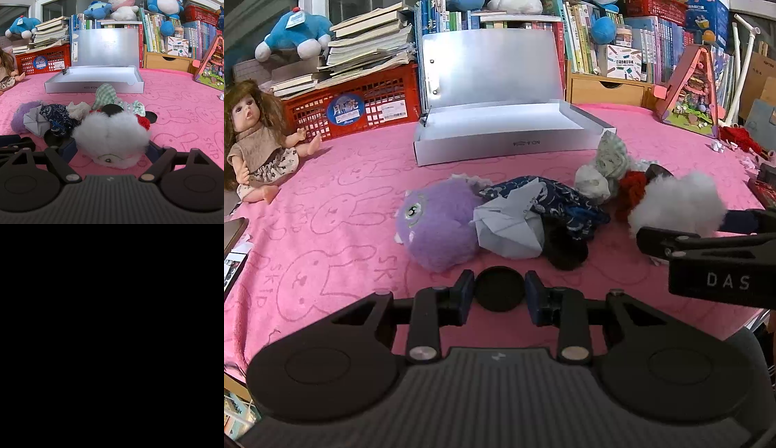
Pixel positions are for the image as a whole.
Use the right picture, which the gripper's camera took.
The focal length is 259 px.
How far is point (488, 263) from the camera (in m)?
0.188
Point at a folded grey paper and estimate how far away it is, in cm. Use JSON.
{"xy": [507, 229], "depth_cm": 16.6}
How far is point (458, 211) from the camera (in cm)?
19.4
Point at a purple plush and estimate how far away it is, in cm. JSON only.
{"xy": [437, 225], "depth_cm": 17.8}
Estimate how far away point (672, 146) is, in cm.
40.4
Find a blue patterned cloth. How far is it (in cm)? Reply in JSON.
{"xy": [554, 202], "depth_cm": 18.4}
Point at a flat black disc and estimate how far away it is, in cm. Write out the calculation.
Location: (500, 288)
Opposite edges: (499, 265), (499, 312)
Size in pixels = 312 - 265 = 47 px
Physical size ~ 3.0 cm
Distance from the camera = focal length * physical size / size in pixels = 259 * 3.0 / 47 = 16.5 cm
